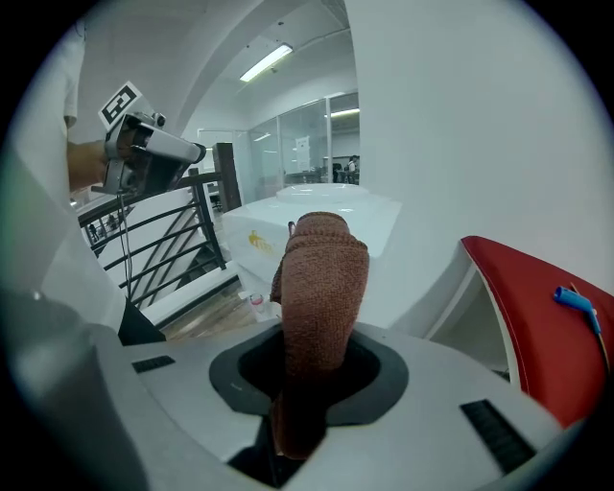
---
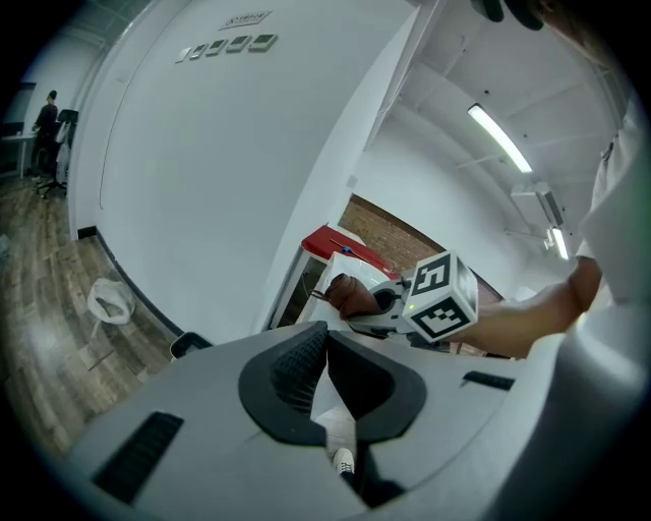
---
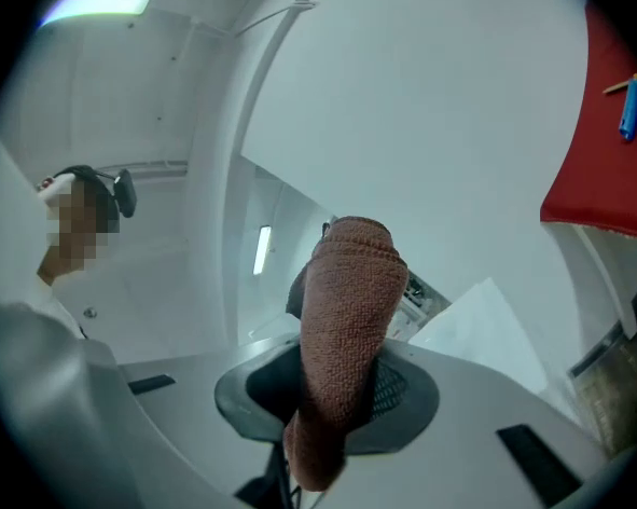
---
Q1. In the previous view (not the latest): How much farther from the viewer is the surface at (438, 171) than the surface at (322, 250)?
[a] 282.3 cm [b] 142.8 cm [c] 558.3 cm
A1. [b] 142.8 cm

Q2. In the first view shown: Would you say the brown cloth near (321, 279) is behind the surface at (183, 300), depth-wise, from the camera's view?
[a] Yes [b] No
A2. [b] No

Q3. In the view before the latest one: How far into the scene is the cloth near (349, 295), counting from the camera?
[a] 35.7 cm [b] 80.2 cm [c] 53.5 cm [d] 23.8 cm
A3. [d] 23.8 cm

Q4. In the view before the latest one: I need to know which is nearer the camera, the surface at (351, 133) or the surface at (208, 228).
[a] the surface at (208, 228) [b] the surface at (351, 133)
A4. [a] the surface at (208, 228)

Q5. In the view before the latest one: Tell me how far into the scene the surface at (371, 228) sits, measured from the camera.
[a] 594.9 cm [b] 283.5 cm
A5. [b] 283.5 cm

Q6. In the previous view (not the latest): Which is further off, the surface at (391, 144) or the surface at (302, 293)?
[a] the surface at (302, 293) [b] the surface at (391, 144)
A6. [b] the surface at (391, 144)

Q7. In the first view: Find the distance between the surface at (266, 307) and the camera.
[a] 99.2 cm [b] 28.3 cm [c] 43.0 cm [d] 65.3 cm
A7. [b] 28.3 cm

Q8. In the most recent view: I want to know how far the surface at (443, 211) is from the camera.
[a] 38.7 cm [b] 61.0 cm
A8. [a] 38.7 cm

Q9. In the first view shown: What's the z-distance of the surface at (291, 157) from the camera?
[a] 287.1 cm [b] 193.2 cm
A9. [a] 287.1 cm

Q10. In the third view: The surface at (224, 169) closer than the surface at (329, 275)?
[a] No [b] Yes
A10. [a] No

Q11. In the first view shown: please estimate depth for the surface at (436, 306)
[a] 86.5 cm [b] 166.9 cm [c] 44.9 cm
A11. [c] 44.9 cm

